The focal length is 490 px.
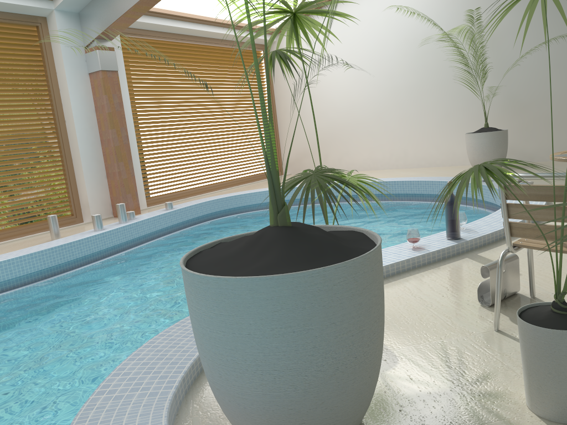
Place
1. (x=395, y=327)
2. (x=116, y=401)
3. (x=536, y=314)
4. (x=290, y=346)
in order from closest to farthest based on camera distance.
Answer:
(x=290, y=346) → (x=536, y=314) → (x=116, y=401) → (x=395, y=327)

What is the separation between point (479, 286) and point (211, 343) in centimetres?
171

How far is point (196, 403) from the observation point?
1.94 m

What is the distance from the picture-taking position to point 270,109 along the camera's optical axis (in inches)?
65.0

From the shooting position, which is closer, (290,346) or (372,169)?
(290,346)

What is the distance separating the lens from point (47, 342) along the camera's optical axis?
347 cm

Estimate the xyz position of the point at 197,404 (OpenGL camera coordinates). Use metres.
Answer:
(-0.34, -0.76, -1.93)

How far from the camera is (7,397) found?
2.72 metres

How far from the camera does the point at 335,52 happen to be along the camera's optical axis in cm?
1037

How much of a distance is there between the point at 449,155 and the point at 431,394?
825 cm

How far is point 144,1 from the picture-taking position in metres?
6.49

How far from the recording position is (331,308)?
4.43ft

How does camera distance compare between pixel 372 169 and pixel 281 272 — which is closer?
pixel 281 272

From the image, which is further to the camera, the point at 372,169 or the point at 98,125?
the point at 372,169

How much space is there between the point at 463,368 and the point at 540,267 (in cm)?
144

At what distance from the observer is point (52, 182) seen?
24.2 feet

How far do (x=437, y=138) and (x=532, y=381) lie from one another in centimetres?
842

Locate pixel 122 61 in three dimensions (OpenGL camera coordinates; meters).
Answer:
(-2.56, 2.41, -7.80)

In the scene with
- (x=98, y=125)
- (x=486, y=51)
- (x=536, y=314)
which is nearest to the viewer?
(x=536, y=314)

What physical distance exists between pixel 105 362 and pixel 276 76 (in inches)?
366

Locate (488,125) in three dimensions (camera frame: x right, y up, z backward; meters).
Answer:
(3.37, 1.43, -8.07)

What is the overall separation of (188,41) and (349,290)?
884cm

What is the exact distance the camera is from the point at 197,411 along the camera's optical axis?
1883mm
